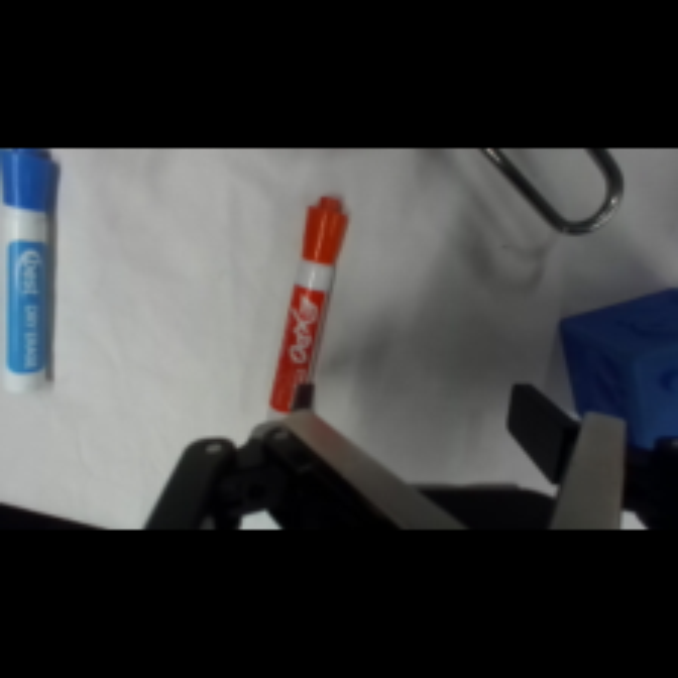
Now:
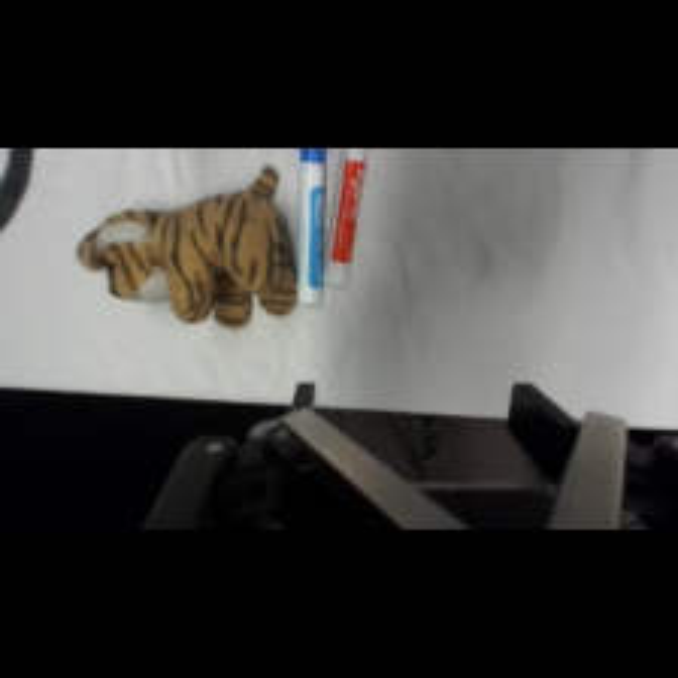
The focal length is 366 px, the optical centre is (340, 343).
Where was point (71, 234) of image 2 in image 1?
out of view
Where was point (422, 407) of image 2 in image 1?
[80, 514]
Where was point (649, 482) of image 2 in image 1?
on the gripper
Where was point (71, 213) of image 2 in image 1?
out of view
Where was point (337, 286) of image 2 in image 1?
out of view
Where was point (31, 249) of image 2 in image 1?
out of view
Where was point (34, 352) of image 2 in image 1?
out of view
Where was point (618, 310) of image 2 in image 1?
hidden
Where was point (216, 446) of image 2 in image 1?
on the gripper
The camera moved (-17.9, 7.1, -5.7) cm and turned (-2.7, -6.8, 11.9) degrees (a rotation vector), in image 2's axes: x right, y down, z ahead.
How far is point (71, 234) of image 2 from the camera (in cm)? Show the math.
Same point in image 1: out of view, so can't triangulate
Estimated depth ≈ 28.1 cm
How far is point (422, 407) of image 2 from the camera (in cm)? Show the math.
Same point in image 1: (80, 514)
Lens distortion: small
With the camera's turn undone = (80, 514) rotated by (2.7, 6.8, -11.9) degrees = (179, 524)
Parallax in x = 179 - 422 = -243 px
Pixels from centre = 179 - 340 = -161 px
Depth = (focal length × move right - pixels from centre × move ahead) / parallax = (366 × (-17.9) - (-161) × (-5.7)) / (-243) = (-6551.4 - 917.7) / (-243) = -7469.1 / (-243) = 30.7 cm
